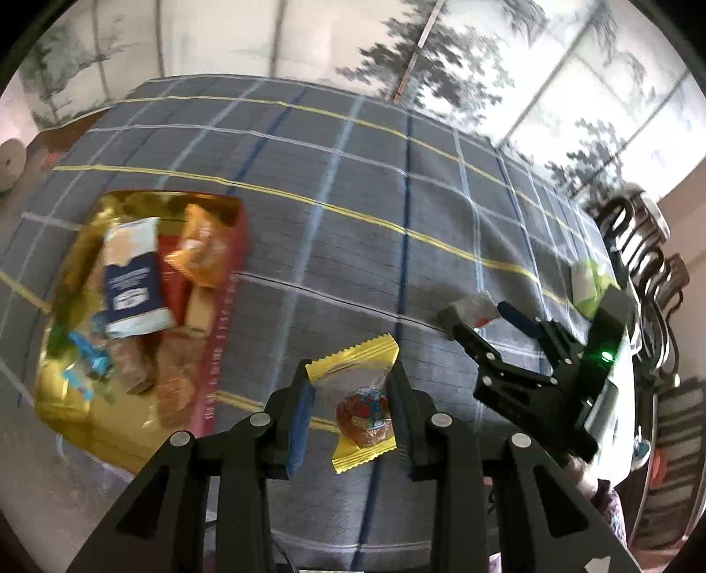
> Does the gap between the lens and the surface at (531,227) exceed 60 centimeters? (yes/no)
No
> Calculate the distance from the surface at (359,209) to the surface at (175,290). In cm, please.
21.3 centimeters
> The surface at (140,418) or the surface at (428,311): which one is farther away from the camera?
The surface at (428,311)
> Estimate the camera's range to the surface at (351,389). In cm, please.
10.9 centimeters
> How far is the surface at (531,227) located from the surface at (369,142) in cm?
31.1 centimeters
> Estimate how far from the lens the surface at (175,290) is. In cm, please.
20.0 centimeters
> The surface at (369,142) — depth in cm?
36.2 centimeters
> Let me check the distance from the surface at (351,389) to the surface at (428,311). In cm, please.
17.9 centimeters
